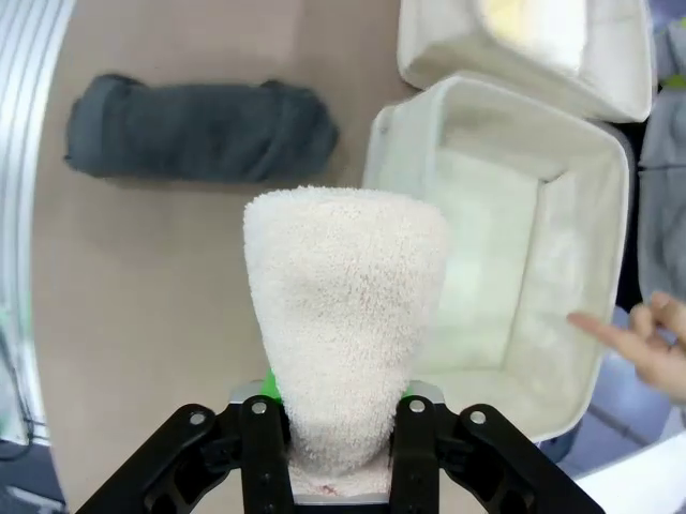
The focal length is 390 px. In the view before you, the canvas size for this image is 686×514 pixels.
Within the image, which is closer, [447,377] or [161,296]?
[161,296]

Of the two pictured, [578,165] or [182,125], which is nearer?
[182,125]

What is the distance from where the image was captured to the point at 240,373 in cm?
35.3

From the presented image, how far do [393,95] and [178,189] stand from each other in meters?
0.216

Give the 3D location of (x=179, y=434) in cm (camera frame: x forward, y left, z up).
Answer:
(9.0, 4.4, -4.5)

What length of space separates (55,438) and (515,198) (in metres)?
0.575

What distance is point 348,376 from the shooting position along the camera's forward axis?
0.343 feet

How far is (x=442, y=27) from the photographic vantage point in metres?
0.246

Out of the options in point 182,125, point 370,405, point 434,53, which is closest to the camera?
point 370,405

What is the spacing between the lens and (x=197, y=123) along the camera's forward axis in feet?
0.792

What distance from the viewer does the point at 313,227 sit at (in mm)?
102

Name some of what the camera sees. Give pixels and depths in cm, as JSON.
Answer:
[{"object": "roll", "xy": [343, 311], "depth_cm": 10.3}]

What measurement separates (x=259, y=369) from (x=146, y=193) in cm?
19.4

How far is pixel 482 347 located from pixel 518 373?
0.055 metres

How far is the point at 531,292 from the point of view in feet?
1.311

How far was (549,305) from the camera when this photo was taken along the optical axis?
1.239ft

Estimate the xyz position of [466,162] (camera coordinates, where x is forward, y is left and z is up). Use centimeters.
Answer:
(36.9, -12.3, 10.3)

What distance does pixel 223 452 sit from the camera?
3.77 inches
